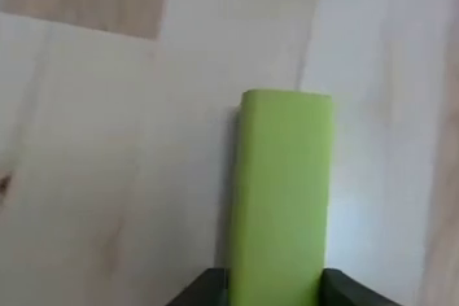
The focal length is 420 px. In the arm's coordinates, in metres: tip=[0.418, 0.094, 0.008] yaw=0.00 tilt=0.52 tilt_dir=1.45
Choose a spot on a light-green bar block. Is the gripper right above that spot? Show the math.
Light-green bar block: at (280, 211)
Going straight down, the gripper lands at: (276, 285)
Offset right in the image: about 0.000 m
Offset up in the image: about 0.018 m
Image right, in the arm's axes = (cos(yaw), sin(yaw)) = (cos(0.00), sin(0.00)) = (1.000, 0.000)
Image up, in the arm's axes = (-sin(yaw), cos(yaw)) = (0.000, 1.000)
Move = offset right * image right + offset up * image up = 0.000 * (1.000, 0.000) + 0.018 * (0.000, 1.000) = (0.000, 0.018) m
Goal = tip + move = (0.418, 0.094) + (0.000, 0.018) = (0.418, 0.112) m
Length of the move = sqrt(0.000^2 + 0.018^2) = 0.018 m
Lined up (within 0.02 m)? 0.018 < 0.02, so yes
